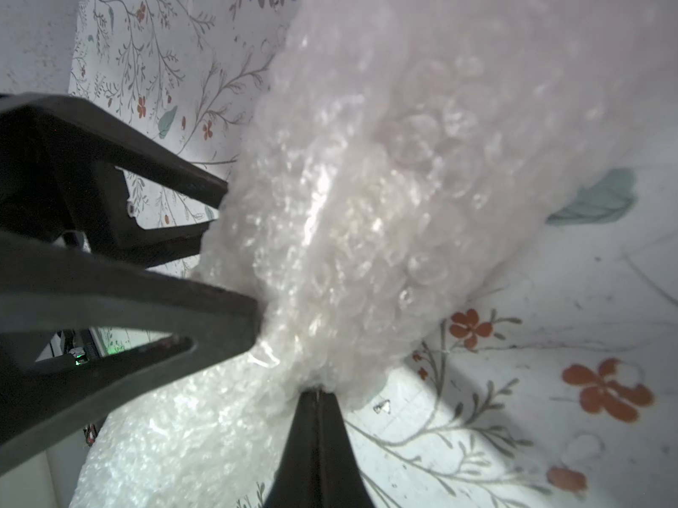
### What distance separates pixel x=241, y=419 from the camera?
Its depth is about 95 mm.

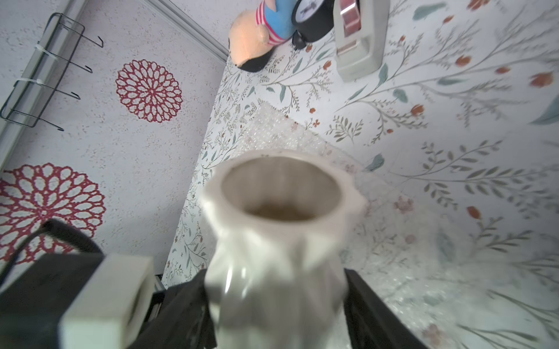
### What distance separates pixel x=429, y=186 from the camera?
Its depth is about 178 mm.

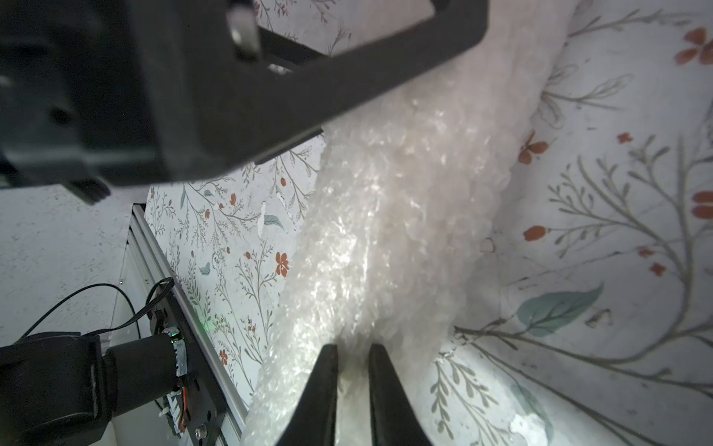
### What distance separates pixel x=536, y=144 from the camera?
Its depth is about 109 mm.

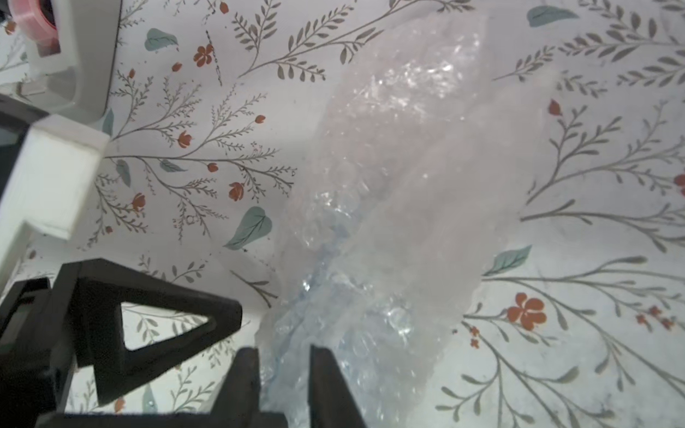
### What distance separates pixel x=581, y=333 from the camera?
Its depth is about 195 mm.

